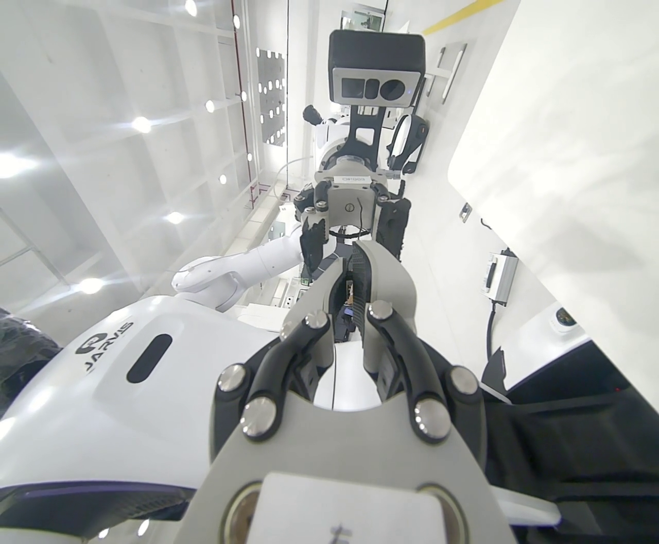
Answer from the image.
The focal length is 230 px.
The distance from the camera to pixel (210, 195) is 6.116m.
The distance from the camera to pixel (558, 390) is 0.590m.
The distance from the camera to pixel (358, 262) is 0.117m.
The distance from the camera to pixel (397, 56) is 0.158m.
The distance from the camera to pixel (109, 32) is 3.506m.
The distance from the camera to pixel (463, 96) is 2.018m.
